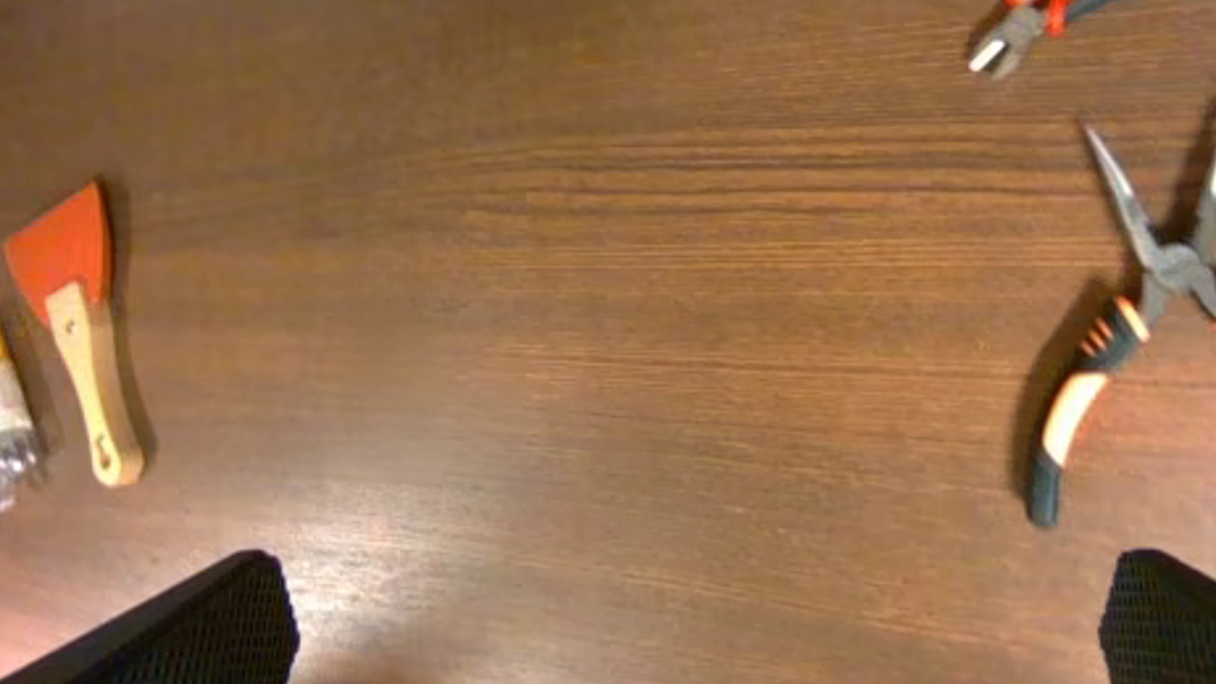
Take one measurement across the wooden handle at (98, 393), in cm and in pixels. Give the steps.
Physical size ≈ 13.0 cm
Edge pixels: (71, 284), (122, 486)
Apparent size = √((122 - 71)² + (486 - 284)²) = 208 px
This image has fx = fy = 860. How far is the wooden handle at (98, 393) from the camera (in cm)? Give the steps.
Distance from the camera = focal length · physical size / apparent size = 860 · 13.0 / 208 = 53.8 cm
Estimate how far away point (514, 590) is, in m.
0.426
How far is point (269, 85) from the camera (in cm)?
49.0
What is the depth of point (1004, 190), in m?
0.338
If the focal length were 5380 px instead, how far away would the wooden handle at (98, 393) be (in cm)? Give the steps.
Distance from the camera = focal length · physical size / apparent size = 5380 · 13.0 / 208 = 336.2 cm
